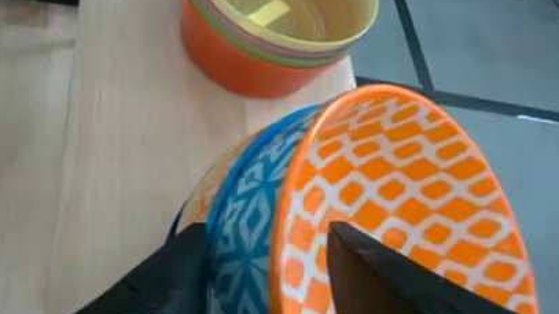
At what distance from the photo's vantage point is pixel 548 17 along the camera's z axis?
236.9 cm

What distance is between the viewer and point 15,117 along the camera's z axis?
36.6cm

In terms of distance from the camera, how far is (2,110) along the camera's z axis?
0.364 meters

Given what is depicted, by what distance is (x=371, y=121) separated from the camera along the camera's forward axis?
0.149 meters

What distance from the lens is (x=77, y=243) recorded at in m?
0.210

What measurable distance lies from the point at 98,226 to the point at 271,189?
14.9cm

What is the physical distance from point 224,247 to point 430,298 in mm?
47

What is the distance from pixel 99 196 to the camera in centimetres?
22.4

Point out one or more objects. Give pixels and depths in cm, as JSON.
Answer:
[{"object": "top patterned bowl", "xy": [404, 187], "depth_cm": 16.4}]

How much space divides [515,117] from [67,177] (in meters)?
2.021

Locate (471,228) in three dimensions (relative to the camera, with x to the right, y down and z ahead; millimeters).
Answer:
(67, 25, 162)

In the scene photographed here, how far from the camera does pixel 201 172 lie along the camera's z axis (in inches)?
9.95

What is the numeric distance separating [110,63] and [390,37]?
1.721 metres

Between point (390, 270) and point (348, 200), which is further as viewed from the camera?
point (348, 200)

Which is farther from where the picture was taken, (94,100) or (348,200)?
(94,100)

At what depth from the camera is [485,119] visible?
6.056 feet

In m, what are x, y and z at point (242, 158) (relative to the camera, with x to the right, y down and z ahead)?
(-0.010, 0.000, 0.118)

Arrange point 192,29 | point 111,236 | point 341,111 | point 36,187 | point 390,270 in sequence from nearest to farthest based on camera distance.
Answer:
point 390,270
point 341,111
point 111,236
point 192,29
point 36,187
